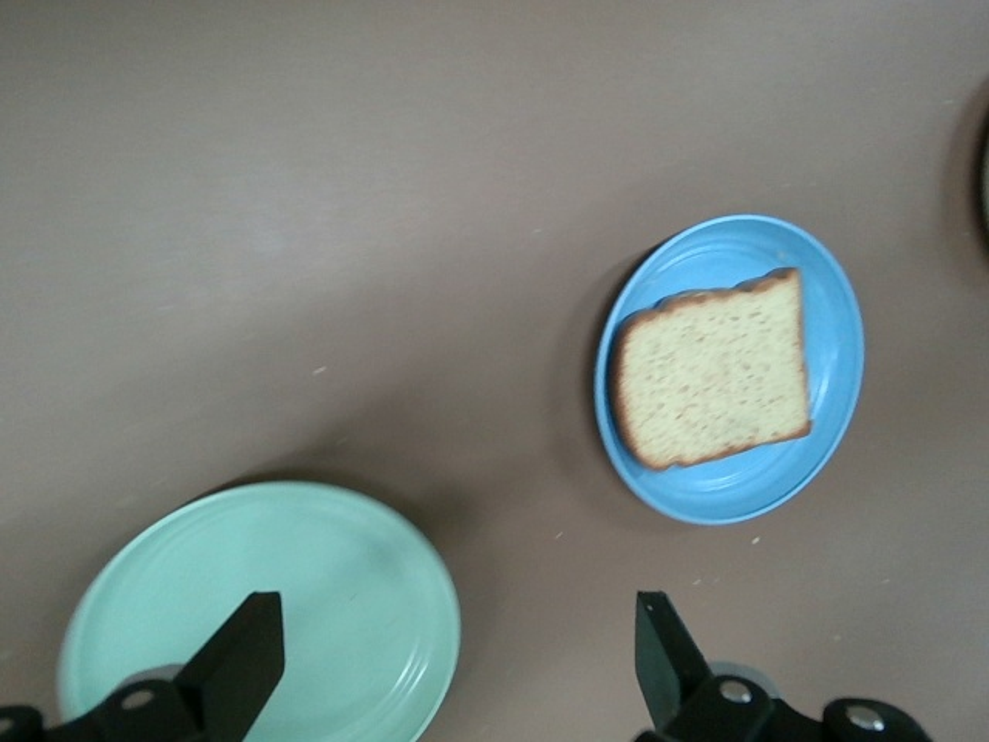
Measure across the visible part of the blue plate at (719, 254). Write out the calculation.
Actual size ≈ 20.4 cm
Opposite edges: (659, 510), (799, 229)
Size in the image = sqrt((799 - 659)^2 + (510 - 229)^2) = 314 px
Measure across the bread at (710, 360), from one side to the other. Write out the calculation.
Actual size ≈ 11.1 cm
Opposite edges: (693, 292), (734, 454)
Size in the image = sqrt((734 - 693)^2 + (454 - 292)^2) = 167 px
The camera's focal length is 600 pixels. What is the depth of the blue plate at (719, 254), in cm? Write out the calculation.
Distance = focal length * actual size / size in the image = 600 * 20.4 / 314 = 39.0 cm
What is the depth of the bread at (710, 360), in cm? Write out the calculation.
Distance = focal length * actual size / size in the image = 600 * 11.1 / 167 = 39.9 cm
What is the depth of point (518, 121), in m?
0.34
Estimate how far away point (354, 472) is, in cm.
34.9
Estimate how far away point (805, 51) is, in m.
0.39
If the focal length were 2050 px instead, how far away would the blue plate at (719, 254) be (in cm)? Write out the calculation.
Distance = focal length * actual size / size in the image = 2050 * 20.4 / 314 = 133.2 cm
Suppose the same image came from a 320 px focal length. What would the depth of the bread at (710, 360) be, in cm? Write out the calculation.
Distance = focal length * actual size / size in the image = 320 * 11.1 / 167 = 21.3 cm
